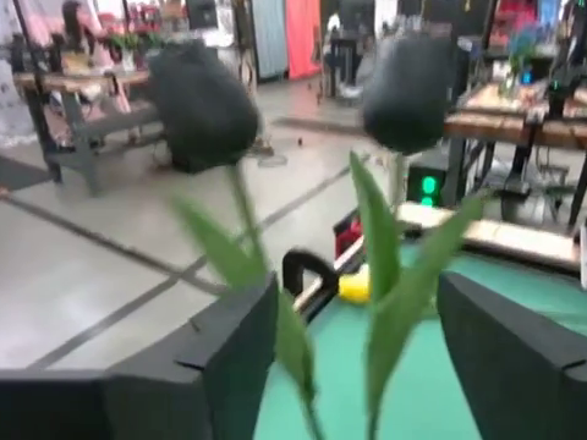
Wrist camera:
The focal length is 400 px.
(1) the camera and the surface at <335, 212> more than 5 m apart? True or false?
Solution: false
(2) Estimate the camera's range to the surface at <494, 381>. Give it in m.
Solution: 0.074
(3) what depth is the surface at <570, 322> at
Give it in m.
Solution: 0.449
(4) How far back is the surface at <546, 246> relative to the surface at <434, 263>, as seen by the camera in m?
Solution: 0.436
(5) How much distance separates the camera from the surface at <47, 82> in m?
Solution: 2.794
